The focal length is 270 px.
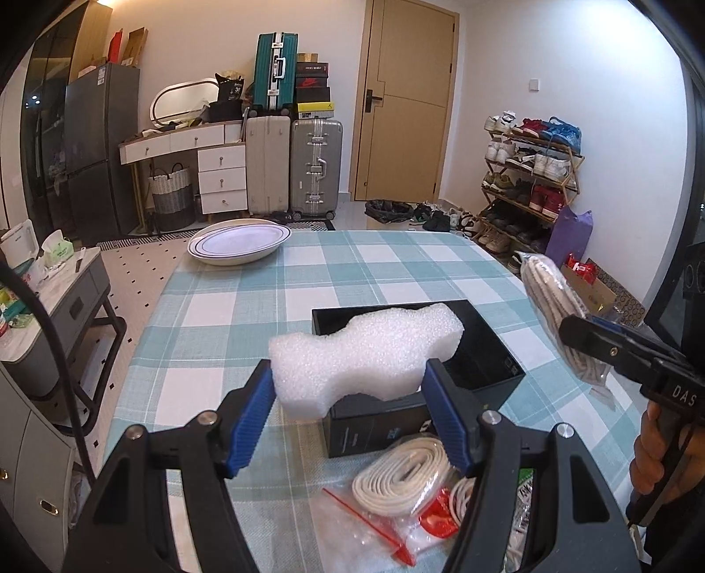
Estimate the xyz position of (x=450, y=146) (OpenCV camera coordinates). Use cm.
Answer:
(97.4, -143.8, 224.2)

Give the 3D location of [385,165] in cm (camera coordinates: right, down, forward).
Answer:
(31.6, -117.1, 229.0)

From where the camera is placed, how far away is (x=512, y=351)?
33.1cm

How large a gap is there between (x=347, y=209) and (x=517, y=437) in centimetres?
226.6

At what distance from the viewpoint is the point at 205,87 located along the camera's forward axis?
1.42m

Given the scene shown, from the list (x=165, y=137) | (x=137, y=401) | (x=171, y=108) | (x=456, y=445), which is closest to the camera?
(x=456, y=445)

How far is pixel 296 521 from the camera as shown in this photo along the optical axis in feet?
0.49

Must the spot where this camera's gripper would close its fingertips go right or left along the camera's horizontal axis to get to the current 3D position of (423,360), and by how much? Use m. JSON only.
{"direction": "right", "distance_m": 0.033}

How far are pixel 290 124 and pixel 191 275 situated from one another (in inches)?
61.04

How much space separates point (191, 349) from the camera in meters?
0.28

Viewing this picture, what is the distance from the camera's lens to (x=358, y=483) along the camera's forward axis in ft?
0.55

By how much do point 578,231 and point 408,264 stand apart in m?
1.21

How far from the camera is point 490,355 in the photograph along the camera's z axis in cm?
24.9

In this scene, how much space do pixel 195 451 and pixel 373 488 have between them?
6.14 inches

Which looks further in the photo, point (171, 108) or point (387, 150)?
point (387, 150)

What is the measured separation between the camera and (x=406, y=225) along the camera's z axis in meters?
1.34

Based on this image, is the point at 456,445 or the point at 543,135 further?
the point at 543,135

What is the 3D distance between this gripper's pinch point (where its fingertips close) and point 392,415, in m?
0.07

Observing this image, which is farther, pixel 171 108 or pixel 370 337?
pixel 171 108

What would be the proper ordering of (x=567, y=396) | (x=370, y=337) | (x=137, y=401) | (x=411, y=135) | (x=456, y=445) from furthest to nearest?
1. (x=411, y=135)
2. (x=567, y=396)
3. (x=137, y=401)
4. (x=370, y=337)
5. (x=456, y=445)

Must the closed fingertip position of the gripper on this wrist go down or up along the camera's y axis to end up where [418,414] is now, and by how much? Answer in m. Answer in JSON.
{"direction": "down", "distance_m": 0.056}

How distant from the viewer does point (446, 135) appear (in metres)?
2.19

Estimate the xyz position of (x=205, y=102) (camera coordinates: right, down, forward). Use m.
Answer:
(-0.971, -1.274, 1.274)

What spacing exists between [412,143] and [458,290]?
2.26 m

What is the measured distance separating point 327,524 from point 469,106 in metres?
2.76

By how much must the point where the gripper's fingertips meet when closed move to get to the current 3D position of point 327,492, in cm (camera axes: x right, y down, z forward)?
(-1.8, 11.6, 3.3)

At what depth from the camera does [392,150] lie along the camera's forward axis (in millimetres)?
2212
